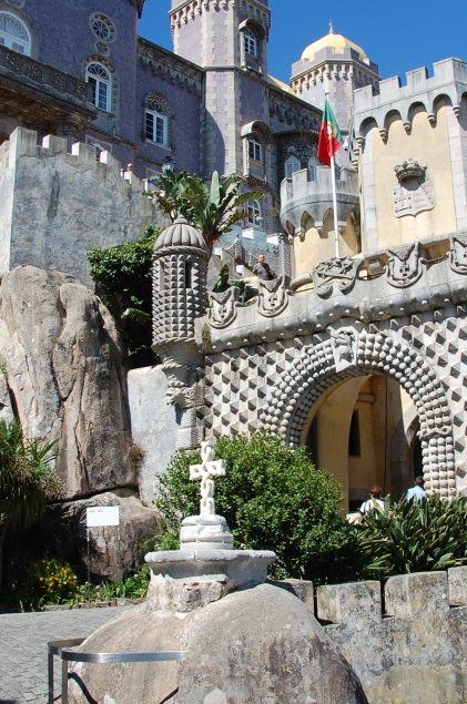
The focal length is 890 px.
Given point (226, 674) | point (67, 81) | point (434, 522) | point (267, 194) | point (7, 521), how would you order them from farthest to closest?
point (267, 194) > point (67, 81) > point (7, 521) > point (434, 522) > point (226, 674)

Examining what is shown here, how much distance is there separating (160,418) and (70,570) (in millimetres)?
4270

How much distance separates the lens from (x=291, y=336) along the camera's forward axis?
61.4 feet

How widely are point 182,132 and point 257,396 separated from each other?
100 ft

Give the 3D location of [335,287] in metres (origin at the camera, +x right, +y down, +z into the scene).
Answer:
(2.10, -1.32, 18.13)

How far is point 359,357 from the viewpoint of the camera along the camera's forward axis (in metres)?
17.7

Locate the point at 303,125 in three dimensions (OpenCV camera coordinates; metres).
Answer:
(4.13, -13.33, 52.15)

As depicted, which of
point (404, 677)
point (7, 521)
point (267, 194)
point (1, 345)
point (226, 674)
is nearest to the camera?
point (226, 674)

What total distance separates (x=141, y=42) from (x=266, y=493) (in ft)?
120

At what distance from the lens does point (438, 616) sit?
10.4 meters

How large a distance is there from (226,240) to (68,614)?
2092 centimetres

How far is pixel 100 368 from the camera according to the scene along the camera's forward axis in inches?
875

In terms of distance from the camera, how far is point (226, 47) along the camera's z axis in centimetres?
4852

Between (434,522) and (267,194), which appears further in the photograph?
(267,194)

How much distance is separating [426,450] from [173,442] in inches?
266

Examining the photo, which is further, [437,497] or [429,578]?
[437,497]

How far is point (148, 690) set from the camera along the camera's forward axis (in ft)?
25.7

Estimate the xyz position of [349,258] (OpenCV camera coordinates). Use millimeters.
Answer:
(2445, -1955, 18513)

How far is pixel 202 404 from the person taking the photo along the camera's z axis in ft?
65.5

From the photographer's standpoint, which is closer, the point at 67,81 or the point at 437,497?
the point at 437,497

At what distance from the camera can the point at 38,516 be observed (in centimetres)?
1852

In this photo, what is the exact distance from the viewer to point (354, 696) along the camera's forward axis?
7.38 metres

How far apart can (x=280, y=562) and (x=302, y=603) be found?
4.65m
